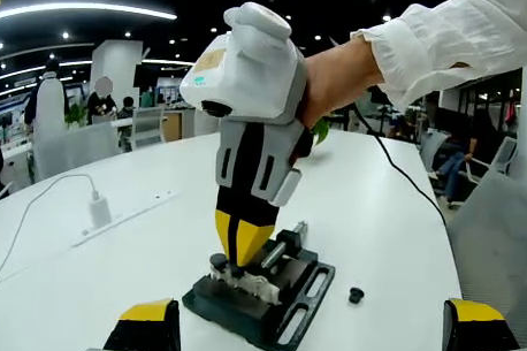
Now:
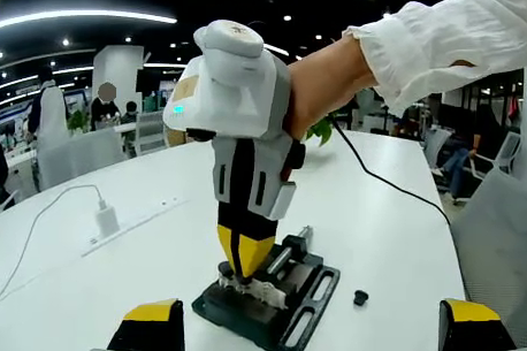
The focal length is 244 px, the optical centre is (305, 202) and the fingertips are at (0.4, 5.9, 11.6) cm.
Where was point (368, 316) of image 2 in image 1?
[364, 314]
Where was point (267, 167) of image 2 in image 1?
[276, 151]
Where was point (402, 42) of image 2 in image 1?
[408, 45]
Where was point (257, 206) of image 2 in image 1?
[261, 191]
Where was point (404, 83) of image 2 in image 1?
[409, 83]
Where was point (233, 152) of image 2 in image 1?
[240, 136]
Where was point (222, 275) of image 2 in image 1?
[214, 268]
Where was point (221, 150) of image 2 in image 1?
[229, 133]
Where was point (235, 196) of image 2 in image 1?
[238, 180]
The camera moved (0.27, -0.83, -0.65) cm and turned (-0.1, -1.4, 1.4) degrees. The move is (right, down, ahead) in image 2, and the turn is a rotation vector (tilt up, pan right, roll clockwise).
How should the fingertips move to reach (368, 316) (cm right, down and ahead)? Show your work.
Same point in image 1: (364, 314)
Lens distortion: too large to triangulate
Depth ≈ 26.8 cm
Right of the camera ≈ 7.7 cm
Down from the camera ≈ 14.0 cm
From the fingertips = (right, down, depth) - fingertips = (7.7, 14.0, 26.8) - (0.4, 5.9, 11.6) = (7.3, 8.1, 15.2) cm
If I closed now, would that point be between the fingertips? no
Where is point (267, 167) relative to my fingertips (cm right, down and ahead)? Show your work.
Same point in image 1: (276, 151)
Lens distortion: too large to triangulate
Depth ≈ 17.9 cm
Right of the camera = (x - centre x) * depth / focal length = (267 - 305) * 17.9 / 244 = -2.8 cm
Down from the camera = (y - centre y) * depth / focal length = (167 - 202) * 17.9 / 244 = -2.6 cm
From the fingertips = (right, down, depth) - fingertips = (-2.8, -2.6, 17.9) - (0.4, 5.9, 11.6) = (-3.2, -8.5, 6.3) cm
If I closed now, would that point be between the fingertips? no
